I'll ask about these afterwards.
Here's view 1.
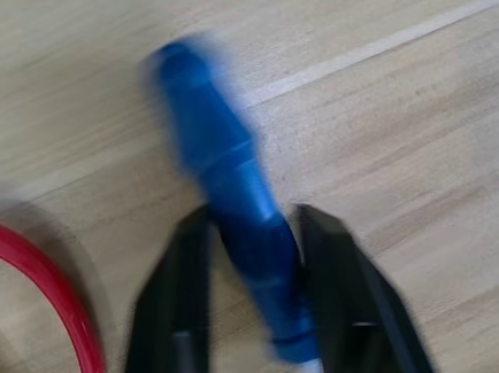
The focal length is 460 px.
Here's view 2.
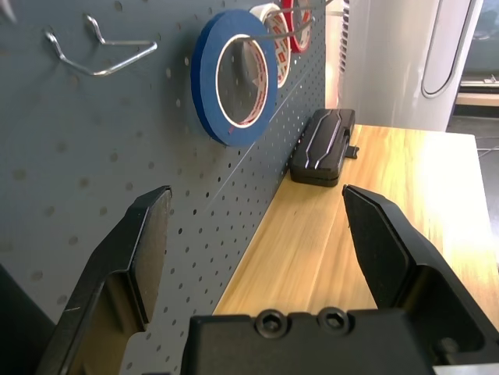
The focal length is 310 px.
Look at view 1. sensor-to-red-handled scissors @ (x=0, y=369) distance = 141 mm
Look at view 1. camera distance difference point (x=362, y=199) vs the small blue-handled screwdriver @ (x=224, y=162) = 25 mm
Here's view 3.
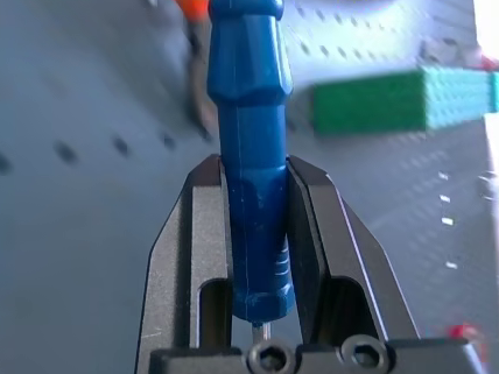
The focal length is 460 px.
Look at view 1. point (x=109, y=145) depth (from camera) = 137 mm
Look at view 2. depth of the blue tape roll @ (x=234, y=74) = 328 mm
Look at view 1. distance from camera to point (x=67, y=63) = 134 mm
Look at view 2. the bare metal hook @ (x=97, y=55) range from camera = 180 mm
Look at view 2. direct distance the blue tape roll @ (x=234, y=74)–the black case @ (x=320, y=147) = 301 mm
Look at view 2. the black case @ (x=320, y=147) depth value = 585 mm
